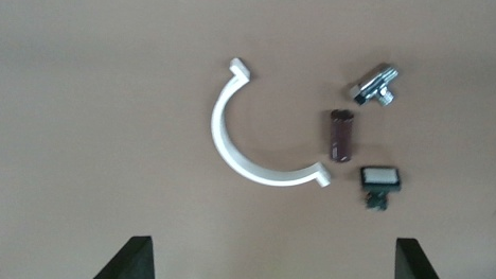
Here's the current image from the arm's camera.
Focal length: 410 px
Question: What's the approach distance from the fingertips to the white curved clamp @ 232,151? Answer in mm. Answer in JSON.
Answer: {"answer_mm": 369}

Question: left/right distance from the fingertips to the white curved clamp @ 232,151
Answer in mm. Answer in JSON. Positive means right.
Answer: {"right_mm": -78}

